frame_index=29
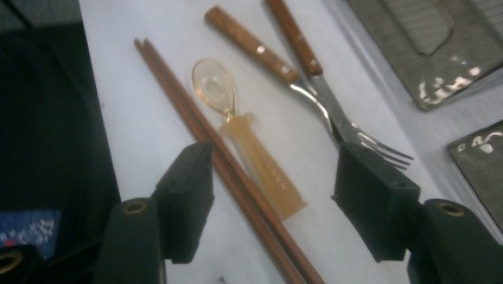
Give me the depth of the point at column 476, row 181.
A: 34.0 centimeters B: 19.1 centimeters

B: 19.1 centimeters

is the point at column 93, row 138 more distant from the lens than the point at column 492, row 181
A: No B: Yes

B: Yes

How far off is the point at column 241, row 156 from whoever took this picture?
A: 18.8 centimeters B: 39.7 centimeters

A: 18.8 centimeters

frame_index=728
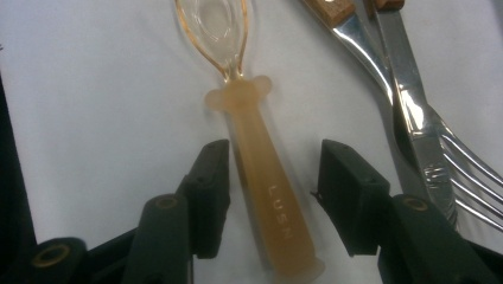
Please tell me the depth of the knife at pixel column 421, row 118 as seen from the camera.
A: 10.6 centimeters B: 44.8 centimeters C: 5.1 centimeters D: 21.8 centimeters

A: 10.6 centimeters

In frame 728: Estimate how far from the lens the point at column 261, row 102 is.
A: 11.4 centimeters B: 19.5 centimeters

A: 11.4 centimeters

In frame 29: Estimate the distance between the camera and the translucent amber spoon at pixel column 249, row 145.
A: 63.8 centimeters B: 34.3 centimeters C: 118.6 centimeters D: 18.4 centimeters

D: 18.4 centimeters

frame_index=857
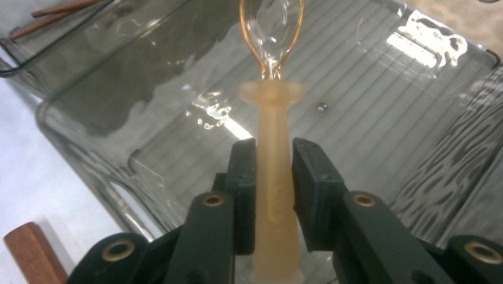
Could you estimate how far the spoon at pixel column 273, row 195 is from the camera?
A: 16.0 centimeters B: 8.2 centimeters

B: 8.2 centimeters

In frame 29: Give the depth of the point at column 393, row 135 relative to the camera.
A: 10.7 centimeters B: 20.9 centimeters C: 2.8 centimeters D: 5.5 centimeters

B: 20.9 centimeters

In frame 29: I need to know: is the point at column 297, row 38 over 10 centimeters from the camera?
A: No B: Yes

B: Yes

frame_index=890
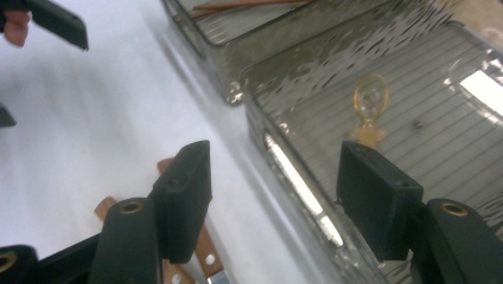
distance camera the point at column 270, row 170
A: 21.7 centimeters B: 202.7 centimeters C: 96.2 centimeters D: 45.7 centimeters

A: 21.7 centimeters

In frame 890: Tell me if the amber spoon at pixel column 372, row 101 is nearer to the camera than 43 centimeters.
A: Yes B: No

A: Yes

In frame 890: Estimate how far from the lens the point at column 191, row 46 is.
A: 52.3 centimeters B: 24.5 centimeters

B: 24.5 centimeters

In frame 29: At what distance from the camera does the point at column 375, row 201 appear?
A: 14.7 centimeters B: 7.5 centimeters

B: 7.5 centimeters

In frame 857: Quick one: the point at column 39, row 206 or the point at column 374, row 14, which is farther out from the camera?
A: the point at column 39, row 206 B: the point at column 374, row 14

B: the point at column 374, row 14

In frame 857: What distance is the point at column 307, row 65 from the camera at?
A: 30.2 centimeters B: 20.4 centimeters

B: 20.4 centimeters

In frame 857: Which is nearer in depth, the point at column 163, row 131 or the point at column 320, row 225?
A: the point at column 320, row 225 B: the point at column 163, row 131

A: the point at column 320, row 225

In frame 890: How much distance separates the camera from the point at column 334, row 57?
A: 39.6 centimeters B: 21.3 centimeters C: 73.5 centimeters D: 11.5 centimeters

B: 21.3 centimeters

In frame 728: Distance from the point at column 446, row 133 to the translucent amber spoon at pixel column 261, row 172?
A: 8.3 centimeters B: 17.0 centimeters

A: 8.3 centimeters

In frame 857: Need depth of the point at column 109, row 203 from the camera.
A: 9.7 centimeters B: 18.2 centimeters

A: 9.7 centimeters

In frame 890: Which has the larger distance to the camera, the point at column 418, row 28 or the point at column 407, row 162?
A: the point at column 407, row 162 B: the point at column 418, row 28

B: the point at column 418, row 28

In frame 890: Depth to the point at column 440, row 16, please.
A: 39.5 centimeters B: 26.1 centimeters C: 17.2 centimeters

B: 26.1 centimeters

